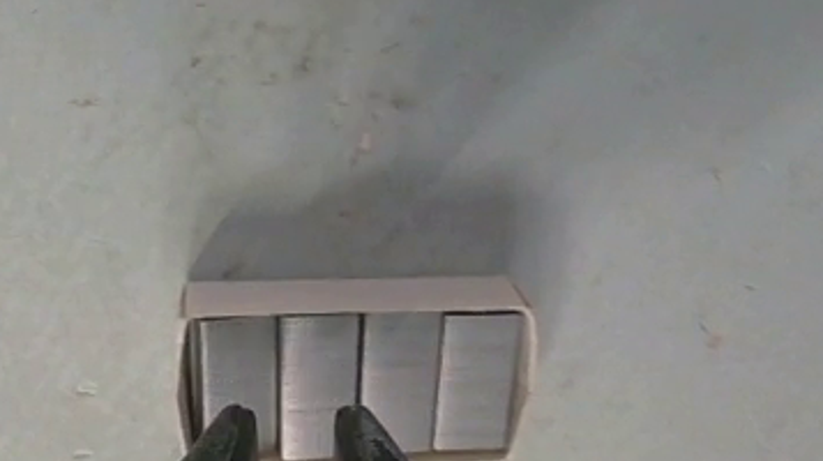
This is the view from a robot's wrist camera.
What depth does the camera see the metal plate at (319, 337) at (cm)? A rough figure will do. Just the number. 16
